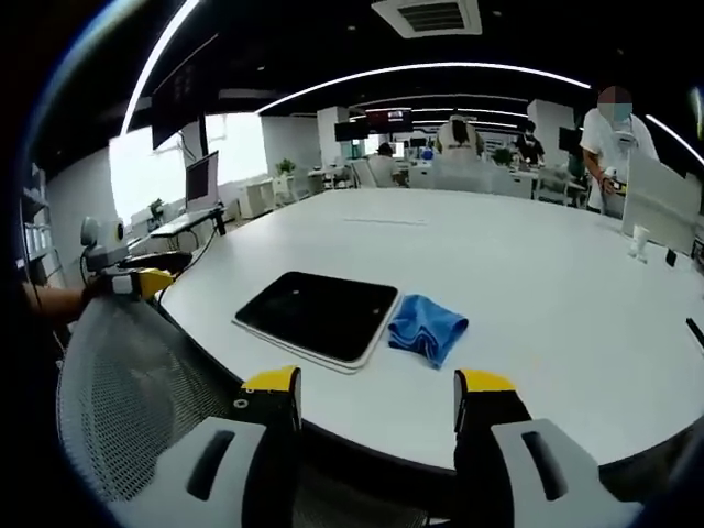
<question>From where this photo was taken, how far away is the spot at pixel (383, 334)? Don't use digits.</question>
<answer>twenty-eight centimetres</answer>
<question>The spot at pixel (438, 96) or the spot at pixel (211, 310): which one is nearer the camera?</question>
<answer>the spot at pixel (211, 310)</answer>
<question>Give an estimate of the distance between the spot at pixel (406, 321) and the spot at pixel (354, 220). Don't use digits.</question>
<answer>fifty-one centimetres</answer>
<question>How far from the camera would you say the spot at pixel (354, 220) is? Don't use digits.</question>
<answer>seventy-four centimetres</answer>
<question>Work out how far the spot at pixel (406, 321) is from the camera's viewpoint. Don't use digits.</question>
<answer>twenty-eight centimetres</answer>
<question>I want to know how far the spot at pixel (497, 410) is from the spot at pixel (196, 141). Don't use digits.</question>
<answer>five hundred fifty-two centimetres</answer>
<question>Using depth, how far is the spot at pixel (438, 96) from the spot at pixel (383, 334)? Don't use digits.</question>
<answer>six hundred forty-five centimetres</answer>
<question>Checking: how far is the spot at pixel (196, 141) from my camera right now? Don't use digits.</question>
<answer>three hundred thirty-two centimetres</answer>
